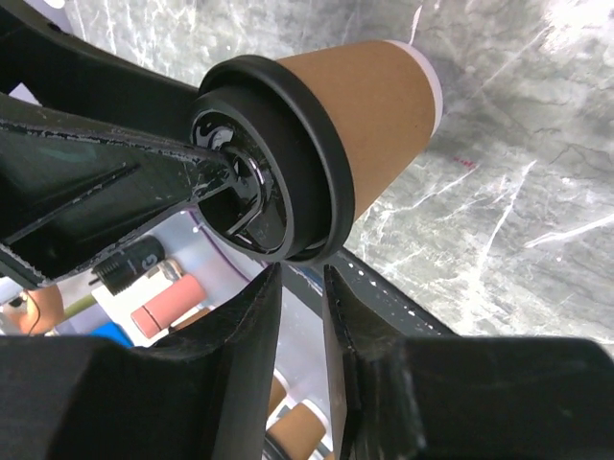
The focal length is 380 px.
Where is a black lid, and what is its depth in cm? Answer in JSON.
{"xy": [289, 200], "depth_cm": 12.4}
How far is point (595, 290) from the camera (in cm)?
18.3
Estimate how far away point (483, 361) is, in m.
0.033
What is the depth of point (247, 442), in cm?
9.0
